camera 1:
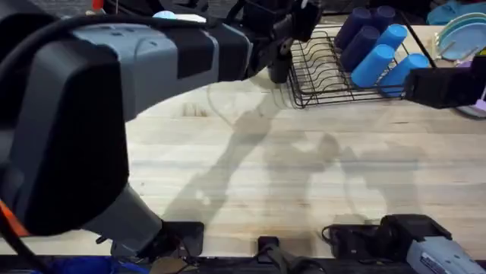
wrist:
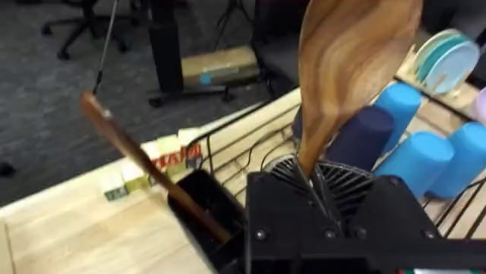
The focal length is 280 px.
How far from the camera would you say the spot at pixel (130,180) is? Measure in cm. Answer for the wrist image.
39.4 centimeters, roughly.
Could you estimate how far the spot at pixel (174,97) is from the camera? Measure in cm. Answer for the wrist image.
The spot at pixel (174,97) sits about 184.5 centimeters away.
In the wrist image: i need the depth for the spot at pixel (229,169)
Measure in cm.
Somewhere near 45.2 centimeters.
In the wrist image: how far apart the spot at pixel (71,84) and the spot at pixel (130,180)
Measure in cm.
Around 181.3 centimeters, point to point.
